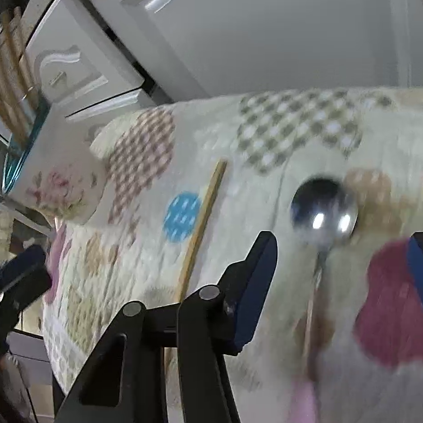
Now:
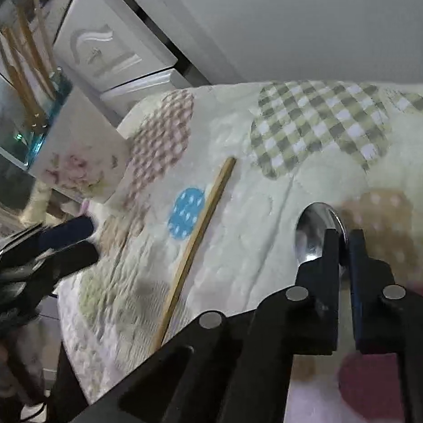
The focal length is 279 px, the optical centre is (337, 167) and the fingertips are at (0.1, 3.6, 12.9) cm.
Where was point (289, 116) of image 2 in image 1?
[272, 120]
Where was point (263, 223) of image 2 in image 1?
[261, 212]
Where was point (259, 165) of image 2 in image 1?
[251, 163]
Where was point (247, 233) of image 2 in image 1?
[247, 223]
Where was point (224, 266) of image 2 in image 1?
[230, 255]
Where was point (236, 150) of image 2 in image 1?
[225, 154]
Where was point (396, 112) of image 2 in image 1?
[365, 109]
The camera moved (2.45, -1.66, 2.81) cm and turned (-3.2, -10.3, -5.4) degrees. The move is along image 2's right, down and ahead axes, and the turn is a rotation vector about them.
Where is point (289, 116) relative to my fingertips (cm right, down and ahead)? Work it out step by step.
Match in image 1: (272, 120)
Lens distortion: small
Corrected for the turn = (272, 120) rotated by (3.2, 10.3, 5.4) degrees = (328, 102)
Parallax in x = 328 - 289 = 39 px
Pixels from centre = 328 - 337 = -9 px
Depth = (focal length · move right - pixels from centre · move ahead) / parallax = (279 · 2.45 - (-9) · 2.81) / 39 = (683.55 - (-25.29)) / 39 = 708.84 / 39 = 18.2 cm
Right of the camera = (x - centre x) · depth / focal length = (289 - 337) · 18.2 / 279 = -3.1 cm
Down from the camera = (y - centre y) · depth / focal length = (116 - 167) · 18.2 / 279 = -3.3 cm
Offset = (right, down, depth) - fingertips = (-3.1, -3.3, 18.2) - (0.1, 3.6, 12.9) = (-3.2, -6.9, 5.3) cm
If I closed now, would that point be between the fingertips? no
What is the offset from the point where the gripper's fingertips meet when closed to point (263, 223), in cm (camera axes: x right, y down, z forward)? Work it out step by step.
Match in image 1: (261, 212)
Lens distortion: small
Corrected for the turn = (261, 212) rotated by (3.2, 10.3, 5.4) degrees = (310, 190)
Parallax in x = 310 - 263 = 47 px
Pixels from centre = 310 - 337 = -27 px
Depth = (focal length · move right - pixels from centre · move ahead) / parallax = (279 · 2.45 - (-27) · 2.81) / 47 = (683.55 - (-75.87)) / 47 = 759.42 / 47 = 16.2 cm
Right of the camera ≈ -4.5 cm
Down from the camera ≈ 3.4 cm
Offset = (right, down, depth) - fingertips = (-4.5, 3.4, 16.2) - (0.1, 3.6, 12.9) = (-4.6, -0.2, 3.3) cm
If I closed now, would that point be between the fingertips? no
